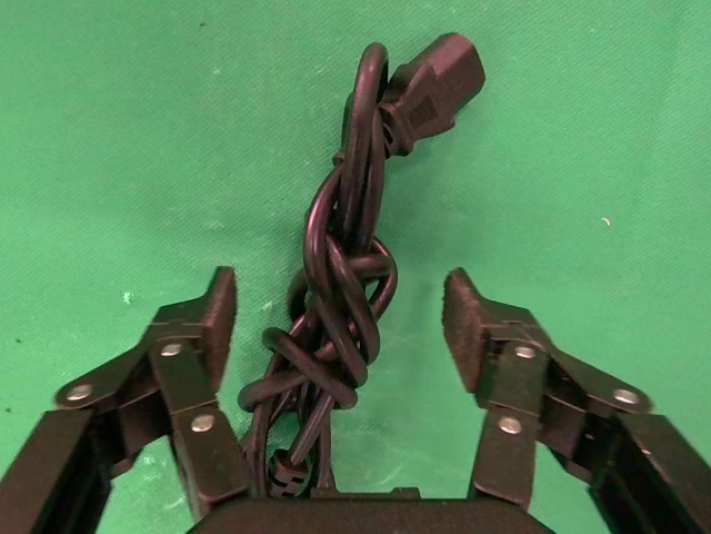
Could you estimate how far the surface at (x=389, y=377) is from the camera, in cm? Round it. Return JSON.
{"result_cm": 21}
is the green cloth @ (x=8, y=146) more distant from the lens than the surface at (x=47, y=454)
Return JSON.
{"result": true}
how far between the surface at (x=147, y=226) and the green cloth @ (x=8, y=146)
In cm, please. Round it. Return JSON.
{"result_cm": 5}
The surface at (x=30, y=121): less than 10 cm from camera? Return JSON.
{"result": false}
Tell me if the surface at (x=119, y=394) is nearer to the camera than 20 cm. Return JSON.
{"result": true}
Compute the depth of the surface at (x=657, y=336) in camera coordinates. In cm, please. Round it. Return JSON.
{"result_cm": 21}
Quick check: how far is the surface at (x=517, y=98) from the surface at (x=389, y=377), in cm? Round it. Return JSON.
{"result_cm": 12}
